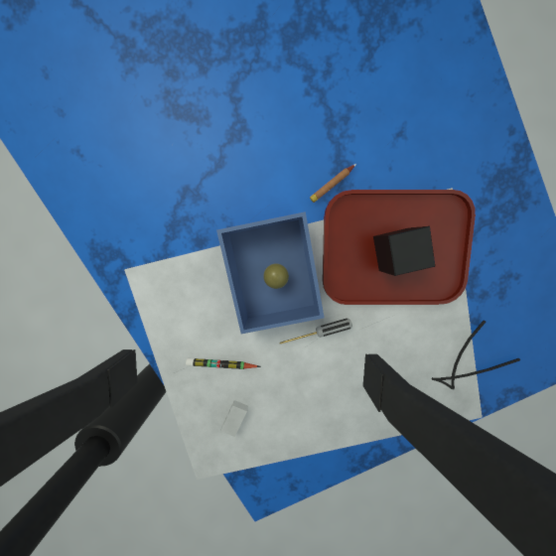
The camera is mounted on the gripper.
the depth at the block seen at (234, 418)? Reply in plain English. Looks like 47 cm.
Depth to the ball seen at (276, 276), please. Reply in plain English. The camera is 40 cm from the ball seen at (276, 276).
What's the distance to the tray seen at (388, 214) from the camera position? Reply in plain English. 42 cm, roughly.
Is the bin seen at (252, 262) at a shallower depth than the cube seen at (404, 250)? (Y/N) N
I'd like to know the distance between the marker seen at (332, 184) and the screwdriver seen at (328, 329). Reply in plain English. About 25 cm.
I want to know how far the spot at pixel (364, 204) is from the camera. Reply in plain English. The depth is 42 cm.
